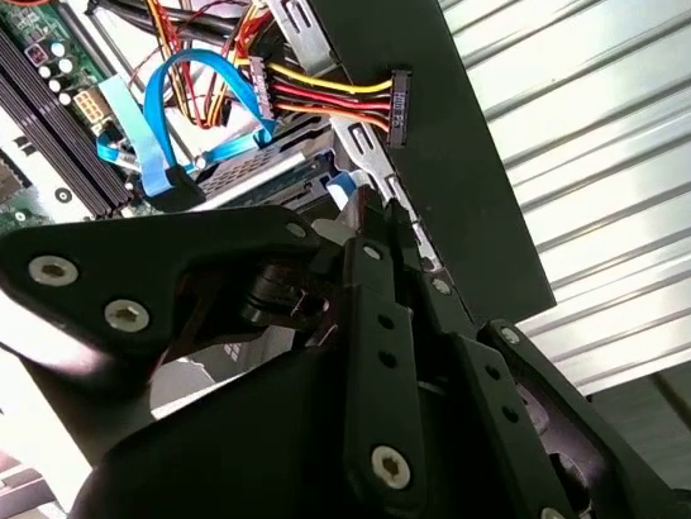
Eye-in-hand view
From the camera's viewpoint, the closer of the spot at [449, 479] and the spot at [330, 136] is the spot at [449, 479].
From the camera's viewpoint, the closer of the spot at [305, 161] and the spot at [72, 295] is the spot at [72, 295].
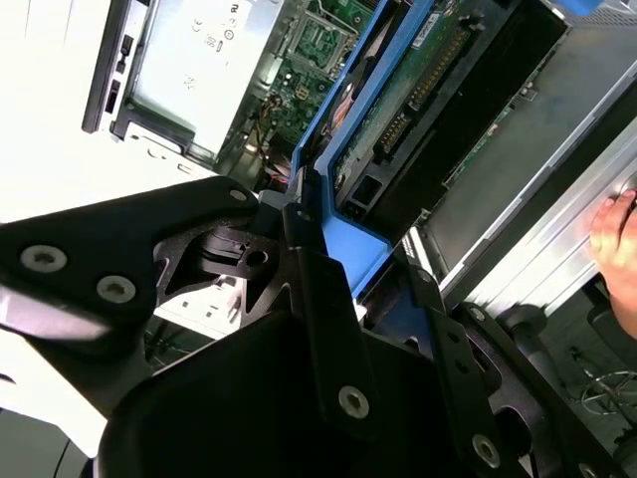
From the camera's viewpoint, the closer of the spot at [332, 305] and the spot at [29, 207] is the spot at [332, 305].
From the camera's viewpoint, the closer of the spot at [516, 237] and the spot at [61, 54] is the spot at [516, 237].
